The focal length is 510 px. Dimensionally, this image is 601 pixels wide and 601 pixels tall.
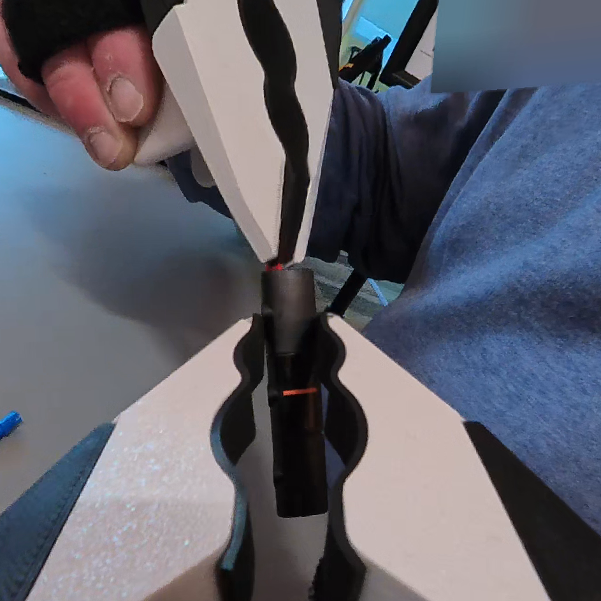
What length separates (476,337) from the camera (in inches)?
9.35

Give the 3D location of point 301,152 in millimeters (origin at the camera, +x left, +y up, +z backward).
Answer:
(0, 41, -156)

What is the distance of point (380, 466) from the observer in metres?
0.08

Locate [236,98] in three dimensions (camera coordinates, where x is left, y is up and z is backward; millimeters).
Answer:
(17, 51, -143)

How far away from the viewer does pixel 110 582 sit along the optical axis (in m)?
0.06

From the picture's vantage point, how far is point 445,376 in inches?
9.36

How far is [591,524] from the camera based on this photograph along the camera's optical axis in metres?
0.16

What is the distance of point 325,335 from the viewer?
0.409 feet

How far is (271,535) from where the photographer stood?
0.20 m

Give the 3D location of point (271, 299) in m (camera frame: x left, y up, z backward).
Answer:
(0.008, -0.001, -0.146)

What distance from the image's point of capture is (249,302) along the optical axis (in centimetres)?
35.9

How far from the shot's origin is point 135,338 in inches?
10.43
